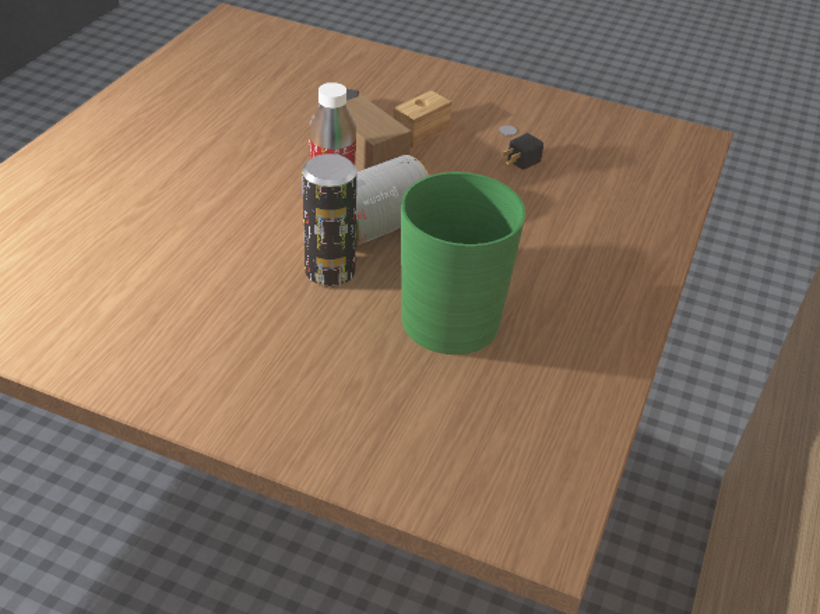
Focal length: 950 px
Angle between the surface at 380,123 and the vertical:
90°
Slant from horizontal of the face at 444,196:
87°
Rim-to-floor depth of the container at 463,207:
5 inches
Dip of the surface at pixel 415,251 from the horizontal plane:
87°
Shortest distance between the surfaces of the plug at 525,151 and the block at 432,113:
4 inches
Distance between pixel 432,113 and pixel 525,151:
5 inches
